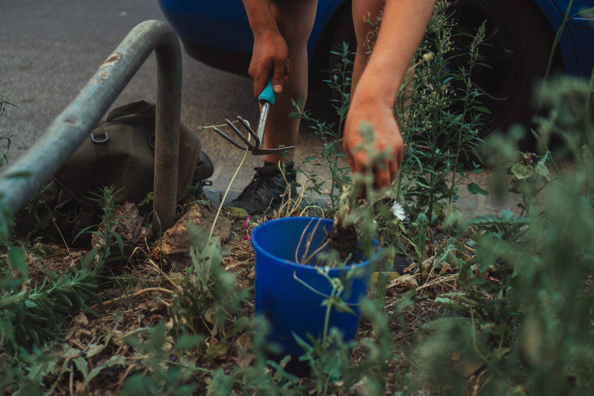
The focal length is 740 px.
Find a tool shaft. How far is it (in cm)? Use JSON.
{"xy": [263, 121], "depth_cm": 182.9}
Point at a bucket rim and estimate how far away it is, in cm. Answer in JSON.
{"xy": [292, 262], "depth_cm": 145.8}
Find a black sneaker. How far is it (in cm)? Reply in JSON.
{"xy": [261, 193], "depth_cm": 223.0}
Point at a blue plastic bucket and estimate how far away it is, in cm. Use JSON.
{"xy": [292, 291], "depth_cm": 145.8}
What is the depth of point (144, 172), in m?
1.945
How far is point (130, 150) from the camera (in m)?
1.926
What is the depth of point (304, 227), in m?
1.646
